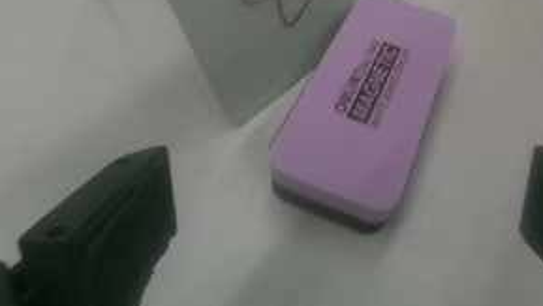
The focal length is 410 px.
point (532, 276) depth: 6.0 inches
point (194, 115) vs point (538, 233) farther: point (194, 115)
point (217, 226) vs point (102, 57) nearer camera: point (217, 226)
the eraser at (363, 107) distance from viewpoint: 6.3 inches
depth margin point (181, 77) over point (38, 199): 1.3 inches
